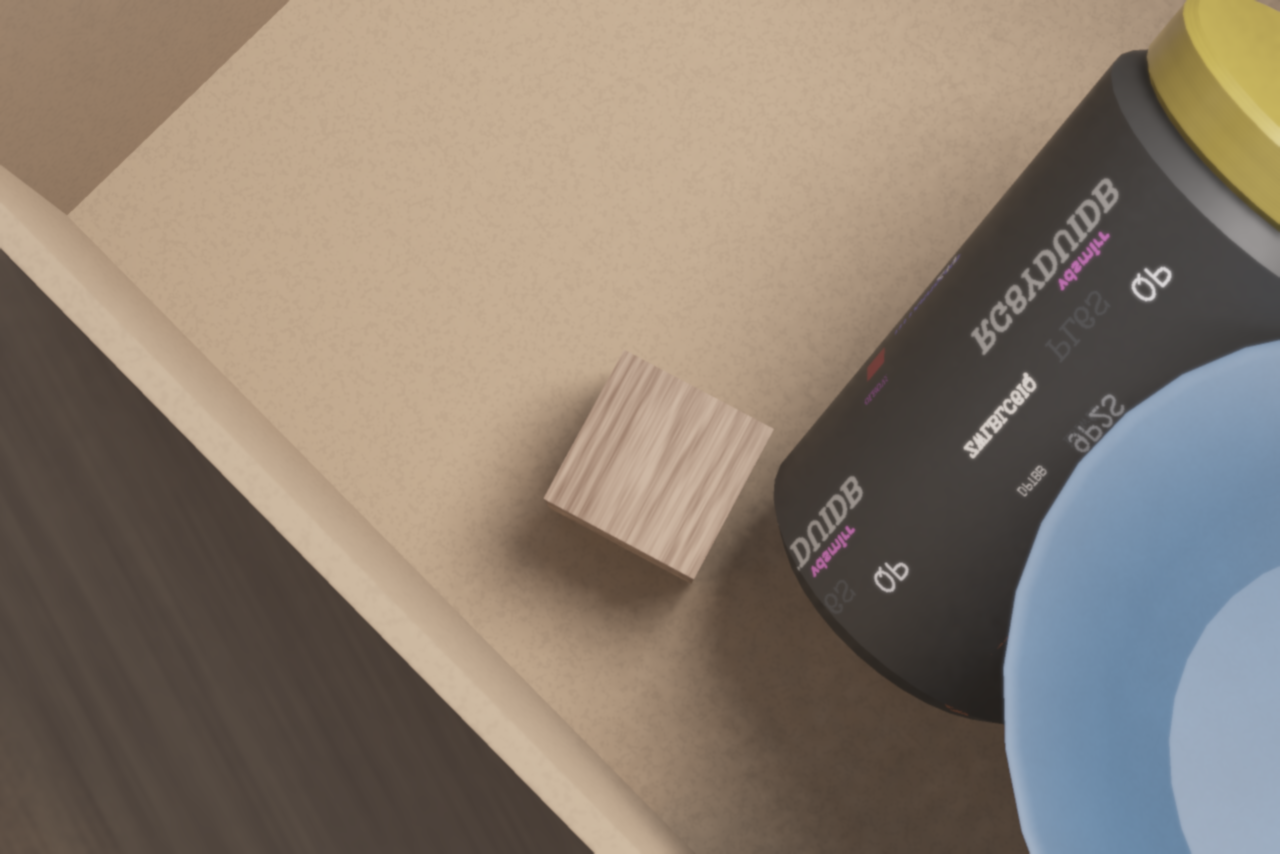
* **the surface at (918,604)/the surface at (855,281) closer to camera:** surface at (918,604)
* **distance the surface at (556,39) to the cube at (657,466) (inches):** 4
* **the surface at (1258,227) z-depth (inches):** 19
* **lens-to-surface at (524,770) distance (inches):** 18
